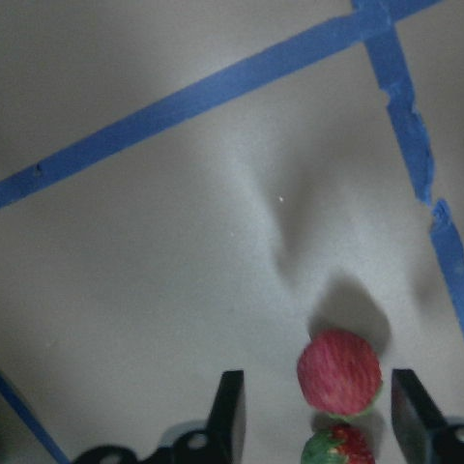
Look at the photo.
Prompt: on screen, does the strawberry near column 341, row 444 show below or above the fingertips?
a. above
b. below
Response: b.

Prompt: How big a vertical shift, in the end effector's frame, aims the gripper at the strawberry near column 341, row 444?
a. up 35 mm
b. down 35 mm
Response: b.

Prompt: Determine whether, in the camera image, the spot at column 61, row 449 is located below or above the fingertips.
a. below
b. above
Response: a.

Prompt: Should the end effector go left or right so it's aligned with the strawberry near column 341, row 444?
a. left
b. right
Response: b.

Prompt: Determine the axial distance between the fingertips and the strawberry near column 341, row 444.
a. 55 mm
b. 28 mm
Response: b.

